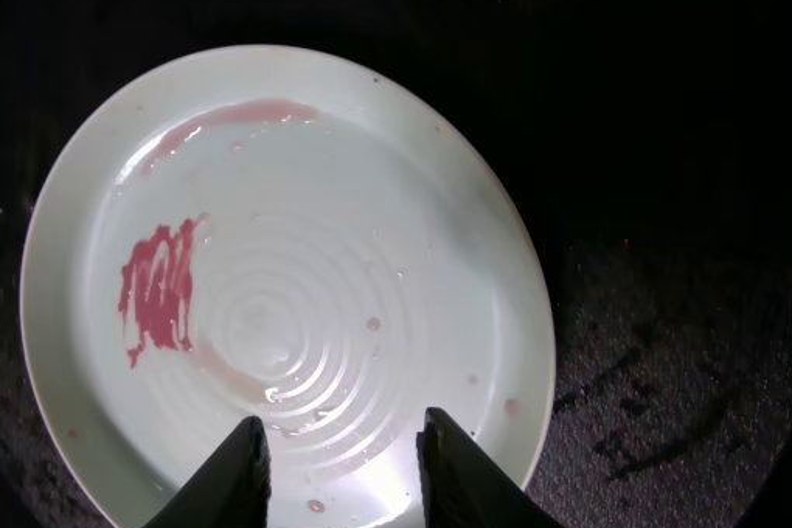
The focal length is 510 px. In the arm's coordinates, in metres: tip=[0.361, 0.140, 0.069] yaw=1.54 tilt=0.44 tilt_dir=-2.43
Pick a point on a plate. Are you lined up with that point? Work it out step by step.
Plate: at (291, 257)
Spot straight below the gripper: (398, 353)
Error right in the image ≈ -0.037 m
Error up in the image ≈ 0.030 m
Image right, in the arm's axes = (cos(yaw), sin(yaw)) = (cos(1.54), sin(1.54)) = (0.031, 1.000)
Image up, in the arm's axes = (-sin(yaw), cos(yaw)) = (-1.000, 0.031)
Move = error right * image right + error up * image up = -0.037 * (0.031, 1.000) + 0.030 * (-1.000, 0.031) = (-0.031, -0.036) m
Goal = tip + move = (0.361, 0.140) + (-0.031, -0.036) = (0.330, 0.104) m
Length of the move = sqrt((-0.031)^2 + (-0.036)^2) = 0.048 m
Lined up (within 0.02 m)? 0.048 >= 0.02, so no
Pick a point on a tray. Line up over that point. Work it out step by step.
Tray: at (677, 378)
Spot straight below the gripper: (398, 353)
Error right in the image ≈ 0.079 m
Error up in the image ≈ -0.001 m
Image right, in the arm's axes = (cos(yaw), sin(yaw)) = (cos(1.54), sin(1.54)) = (0.031, 1.000)
Image up, in the arm's axes = (-sin(yaw), cos(yaw)) = (-1.000, 0.031)
Move = error right * image right + error up * image up = 0.079 * (0.031, 1.000) + (-0.001) * (-1.000, 0.031) = (0.003, 0.079) m
Goal = tip + move = (0.361, 0.140) + (0.003, 0.079) = (0.364, 0.219) m
Length of the move = sqrt(0.003^2 + 0.079^2) = 0.079 m
Lined up before moving (within 0.02 m)? 0.079 >= 0.02, so no
